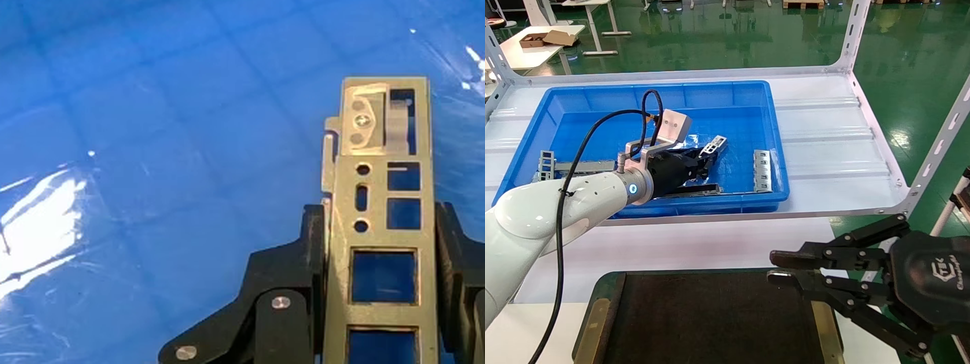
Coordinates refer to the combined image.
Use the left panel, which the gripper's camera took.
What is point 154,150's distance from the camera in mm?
189

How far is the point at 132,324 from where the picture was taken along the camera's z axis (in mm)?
156

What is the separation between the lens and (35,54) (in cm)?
21.9

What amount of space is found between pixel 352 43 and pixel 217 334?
0.434 feet

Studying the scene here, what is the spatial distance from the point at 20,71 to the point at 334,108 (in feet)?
0.344

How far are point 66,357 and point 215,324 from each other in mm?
54

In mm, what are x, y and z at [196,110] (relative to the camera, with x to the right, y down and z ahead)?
(-14, -23, 198)

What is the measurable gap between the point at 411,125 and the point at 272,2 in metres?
0.081

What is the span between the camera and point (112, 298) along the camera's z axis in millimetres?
161

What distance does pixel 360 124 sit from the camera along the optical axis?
0.556 ft

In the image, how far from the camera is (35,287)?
0.165 metres

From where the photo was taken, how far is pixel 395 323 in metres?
0.132

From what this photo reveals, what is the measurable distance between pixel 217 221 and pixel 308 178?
3.0 centimetres

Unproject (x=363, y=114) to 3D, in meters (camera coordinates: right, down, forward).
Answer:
(0.035, -0.019, 0.172)

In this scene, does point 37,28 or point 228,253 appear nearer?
point 228,253

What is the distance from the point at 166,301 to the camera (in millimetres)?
159

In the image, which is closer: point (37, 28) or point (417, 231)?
point (417, 231)

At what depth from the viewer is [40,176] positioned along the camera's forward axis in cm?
18.8

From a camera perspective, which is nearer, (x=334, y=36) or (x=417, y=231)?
(x=417, y=231)

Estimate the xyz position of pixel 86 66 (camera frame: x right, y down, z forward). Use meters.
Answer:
(-0.050, -0.038, 0.214)

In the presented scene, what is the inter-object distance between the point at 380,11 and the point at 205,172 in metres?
0.094
